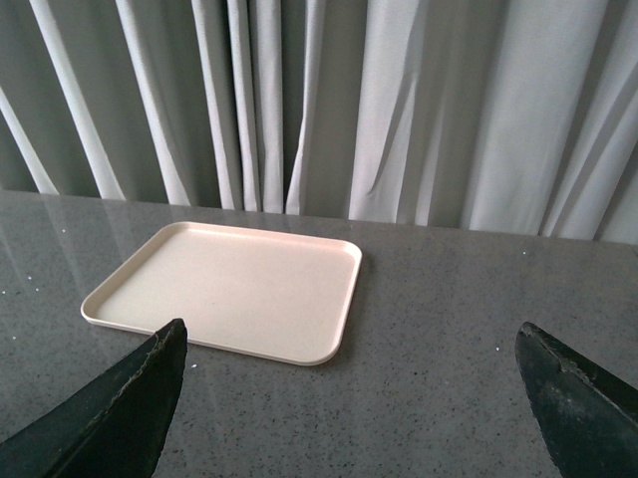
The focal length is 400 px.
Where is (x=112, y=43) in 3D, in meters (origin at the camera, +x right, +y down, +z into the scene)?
(-0.314, -0.304, 0.595)

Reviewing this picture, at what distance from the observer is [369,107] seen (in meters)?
0.530

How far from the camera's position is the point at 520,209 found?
0.579m

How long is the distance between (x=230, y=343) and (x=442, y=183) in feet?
1.263

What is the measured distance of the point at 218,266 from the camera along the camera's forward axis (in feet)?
1.793

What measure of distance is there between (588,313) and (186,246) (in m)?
0.535

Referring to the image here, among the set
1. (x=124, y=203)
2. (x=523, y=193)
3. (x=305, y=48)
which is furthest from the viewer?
(x=124, y=203)

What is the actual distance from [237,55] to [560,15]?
1.274ft

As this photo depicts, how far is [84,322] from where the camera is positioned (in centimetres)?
45.6

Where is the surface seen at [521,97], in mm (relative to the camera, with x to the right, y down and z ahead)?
(253, -184, 493)

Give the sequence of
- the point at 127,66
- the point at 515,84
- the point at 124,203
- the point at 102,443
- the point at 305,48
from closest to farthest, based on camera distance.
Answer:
1. the point at 102,443
2. the point at 515,84
3. the point at 305,48
4. the point at 127,66
5. the point at 124,203

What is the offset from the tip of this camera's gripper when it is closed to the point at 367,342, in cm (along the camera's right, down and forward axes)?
(4.4, 8.4, 32.8)

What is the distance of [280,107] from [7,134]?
53.1cm

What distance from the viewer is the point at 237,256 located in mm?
565

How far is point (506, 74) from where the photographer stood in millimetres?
491

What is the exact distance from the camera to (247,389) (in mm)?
377

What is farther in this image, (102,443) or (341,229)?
(341,229)

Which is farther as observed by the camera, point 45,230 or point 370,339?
point 45,230

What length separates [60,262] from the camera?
55.7 centimetres

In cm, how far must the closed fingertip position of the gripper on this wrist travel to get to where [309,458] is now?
26.8

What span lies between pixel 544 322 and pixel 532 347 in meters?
0.421

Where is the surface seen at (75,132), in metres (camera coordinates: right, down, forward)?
(-0.434, -0.197, 0.699)

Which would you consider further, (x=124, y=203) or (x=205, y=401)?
(x=124, y=203)

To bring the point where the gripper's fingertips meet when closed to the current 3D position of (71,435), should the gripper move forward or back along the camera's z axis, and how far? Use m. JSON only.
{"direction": "back", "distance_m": 0.039}

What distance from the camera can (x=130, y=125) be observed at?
67.2cm

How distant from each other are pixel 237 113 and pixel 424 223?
0.335 metres

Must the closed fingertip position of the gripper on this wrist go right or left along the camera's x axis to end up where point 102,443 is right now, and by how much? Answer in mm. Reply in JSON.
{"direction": "left", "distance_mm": 44}
